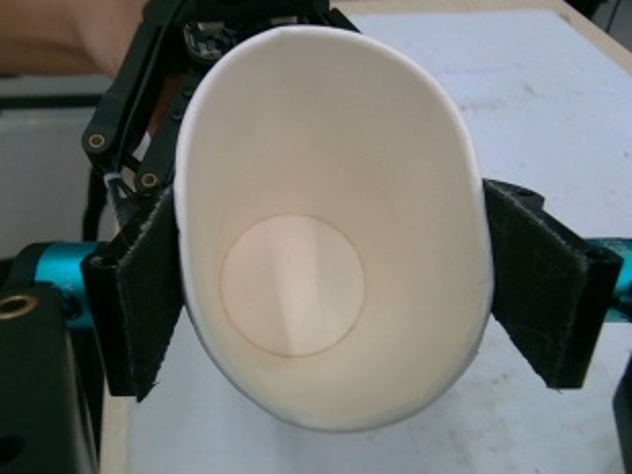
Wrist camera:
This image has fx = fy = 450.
the surface at [624, 123] camera distance ... 42.7 cm.
the surface at [307, 199] or the surface at [403, 346] in front ... The surface at [403, 346].
camera-to-surface at [160, 213] distance ... 8.4 cm.
the surface at [471, 266] distance from viewpoint ... 10.1 cm.
distance between the surface at [403, 346] and the surface at [471, 266] ... 2.5 cm.
depth diff the surface at [610, 213] - the surface at [318, 15] ... 16.8 cm.
the surface at [307, 199] to the surface at [610, 213] straight line ... 30.3 cm.
